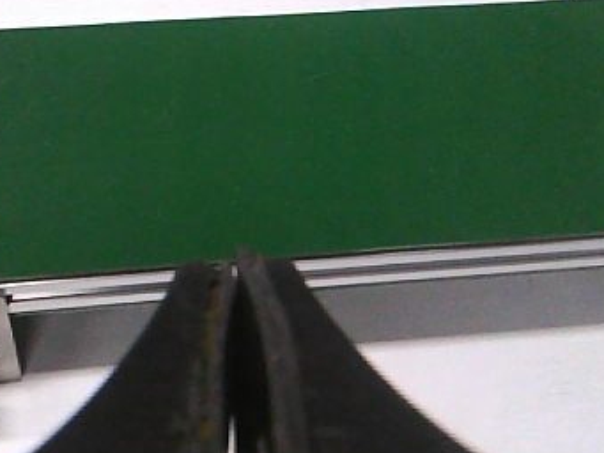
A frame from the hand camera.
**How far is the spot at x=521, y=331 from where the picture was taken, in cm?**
approx. 42.3cm

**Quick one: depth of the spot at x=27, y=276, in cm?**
approx. 33.2cm

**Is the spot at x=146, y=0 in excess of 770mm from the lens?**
nope

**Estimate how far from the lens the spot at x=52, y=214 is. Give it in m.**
approx. 0.350m

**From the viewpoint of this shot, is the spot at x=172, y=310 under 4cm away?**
nope

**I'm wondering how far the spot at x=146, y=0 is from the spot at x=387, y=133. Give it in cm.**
approx. 22.4cm

